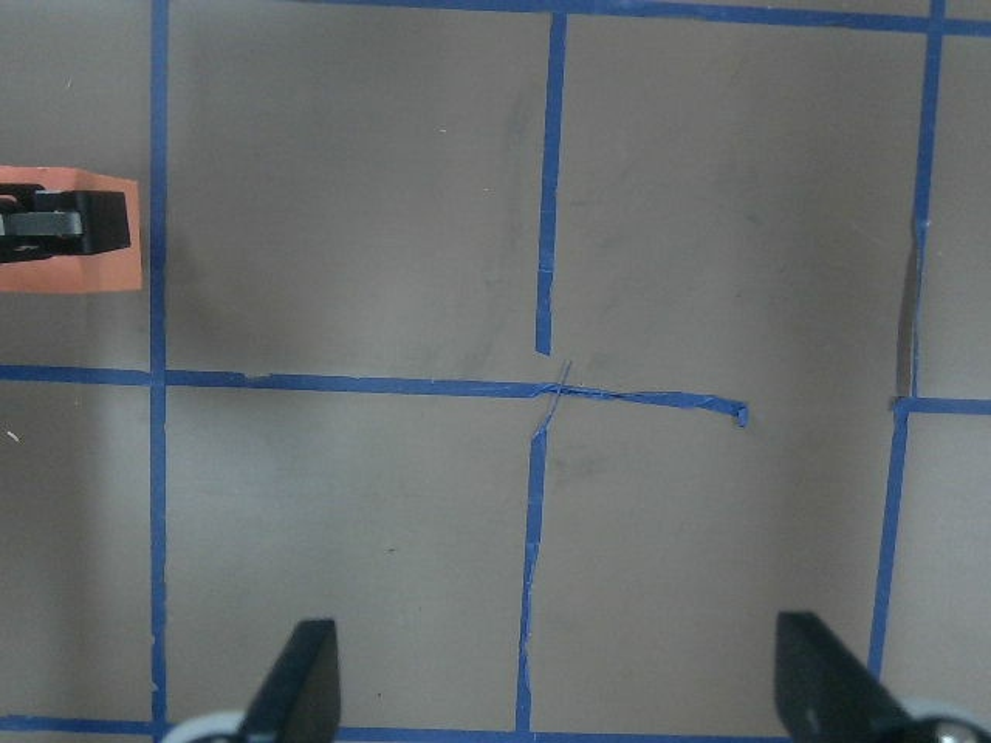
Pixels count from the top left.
Operator: How should the TCP move, along its own three axes, to reach the orange block?
(A) left 0.233 m / down 0.089 m / forward 0.252 m
(B) right 0.233 m / down 0.089 m / forward 0.252 m
(C) left 0.233 m / up 0.089 m / forward 0.252 m
(D) right 0.233 m / up 0.089 m / forward 0.252 m
Robot: (C)
